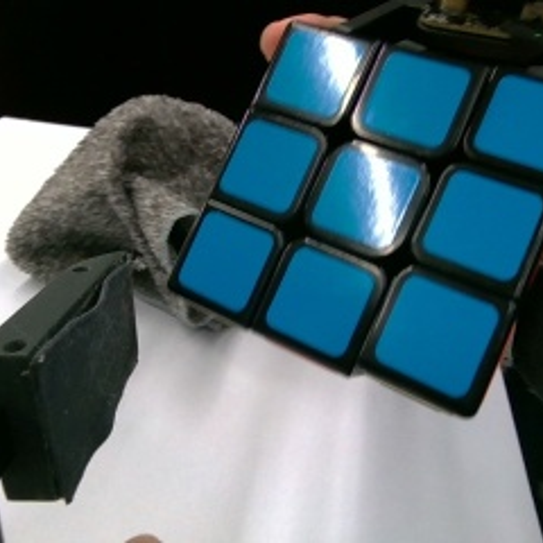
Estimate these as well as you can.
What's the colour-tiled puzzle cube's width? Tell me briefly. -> Somewhere near 6.4 centimetres.
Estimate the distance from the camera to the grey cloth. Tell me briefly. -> 27.0 centimetres or so.
